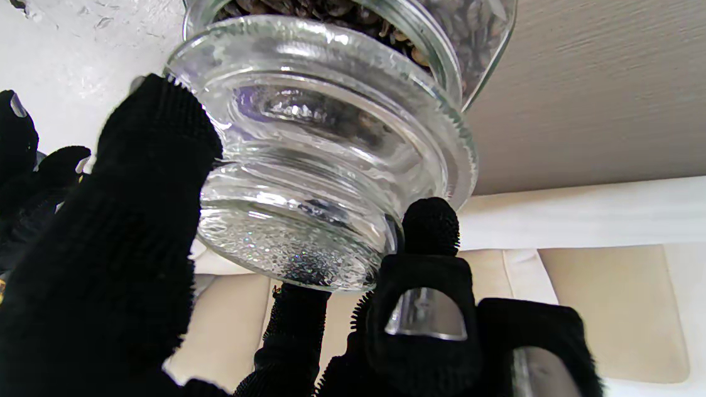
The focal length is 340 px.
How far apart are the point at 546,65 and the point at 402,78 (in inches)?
8.52

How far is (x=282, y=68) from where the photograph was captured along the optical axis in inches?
3.63

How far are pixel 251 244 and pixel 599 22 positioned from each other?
247 mm

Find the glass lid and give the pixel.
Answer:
(322, 164)

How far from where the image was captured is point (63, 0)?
11.68 inches

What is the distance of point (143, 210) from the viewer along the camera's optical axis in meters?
0.060

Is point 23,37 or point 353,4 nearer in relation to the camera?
point 353,4

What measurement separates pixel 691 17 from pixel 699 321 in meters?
0.197

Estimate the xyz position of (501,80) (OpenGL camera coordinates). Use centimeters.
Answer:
(11.6, 9.1, -28.0)

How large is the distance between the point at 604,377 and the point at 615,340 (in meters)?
0.029

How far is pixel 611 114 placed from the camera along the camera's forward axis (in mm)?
281

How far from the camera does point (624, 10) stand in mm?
213

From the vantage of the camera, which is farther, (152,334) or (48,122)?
(48,122)

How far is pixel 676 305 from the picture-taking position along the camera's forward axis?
0.252 m

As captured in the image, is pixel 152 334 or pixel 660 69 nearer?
pixel 152 334

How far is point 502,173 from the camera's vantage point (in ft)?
1.272

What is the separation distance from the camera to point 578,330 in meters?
0.071

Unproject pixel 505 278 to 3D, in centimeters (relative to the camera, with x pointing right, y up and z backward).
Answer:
(14.7, -7.8, -33.5)
